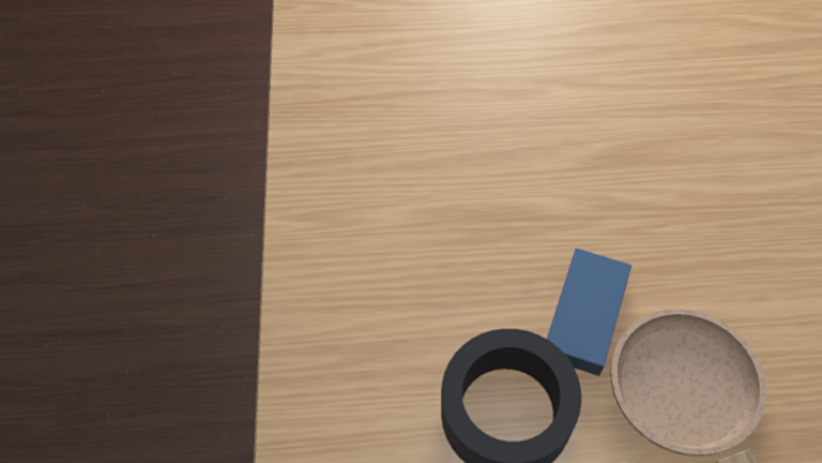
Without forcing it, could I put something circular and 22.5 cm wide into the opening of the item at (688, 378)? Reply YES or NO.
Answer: NO
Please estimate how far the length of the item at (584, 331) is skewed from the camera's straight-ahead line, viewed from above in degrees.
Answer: 24°
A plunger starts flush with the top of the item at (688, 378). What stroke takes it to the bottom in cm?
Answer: 1.6 cm
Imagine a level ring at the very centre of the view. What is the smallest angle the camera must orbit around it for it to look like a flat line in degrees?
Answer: 59°
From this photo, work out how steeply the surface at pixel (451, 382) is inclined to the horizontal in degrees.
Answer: 0°
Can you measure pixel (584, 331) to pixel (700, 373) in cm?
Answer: 10.4 cm
